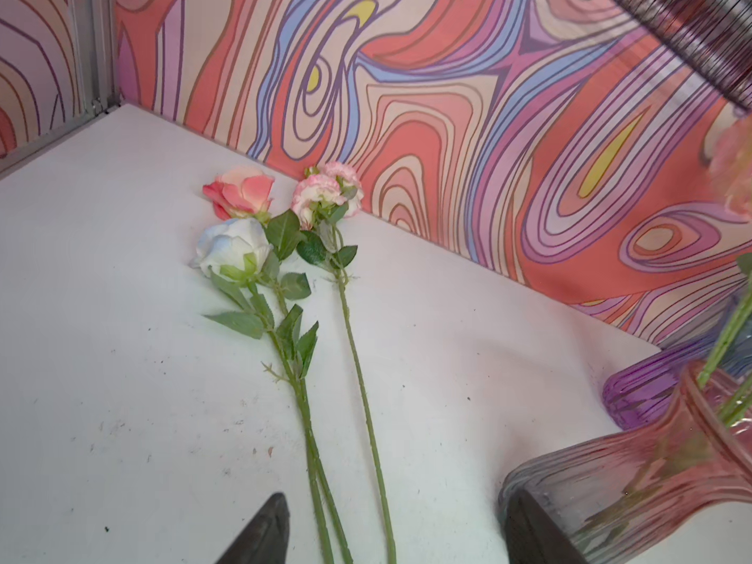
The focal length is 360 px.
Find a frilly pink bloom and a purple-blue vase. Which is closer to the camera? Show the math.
Frilly pink bloom: pixel (238, 192), depth ≈ 41.8 cm
Purple-blue vase: pixel (640, 389), depth ≈ 52.7 cm
Depths: 41.8 < 52.7
Closer: frilly pink bloom
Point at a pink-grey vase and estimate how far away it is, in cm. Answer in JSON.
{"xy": [619, 488], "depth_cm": 27.9}
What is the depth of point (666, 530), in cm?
25.8
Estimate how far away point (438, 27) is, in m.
0.483
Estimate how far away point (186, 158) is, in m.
0.480
